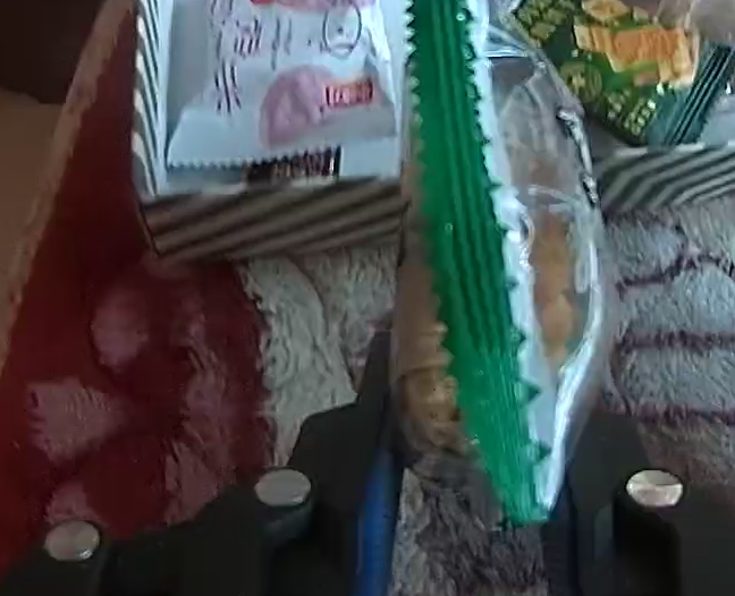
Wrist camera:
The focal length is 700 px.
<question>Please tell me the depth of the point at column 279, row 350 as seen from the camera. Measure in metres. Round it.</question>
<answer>Looks like 0.18 m.</answer>
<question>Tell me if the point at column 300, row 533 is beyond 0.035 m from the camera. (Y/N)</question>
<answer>Y.</answer>
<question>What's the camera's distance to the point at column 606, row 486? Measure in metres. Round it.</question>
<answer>Close to 0.08 m.</answer>
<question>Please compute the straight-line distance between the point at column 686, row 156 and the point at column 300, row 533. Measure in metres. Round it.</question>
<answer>It comes to 0.15 m.</answer>
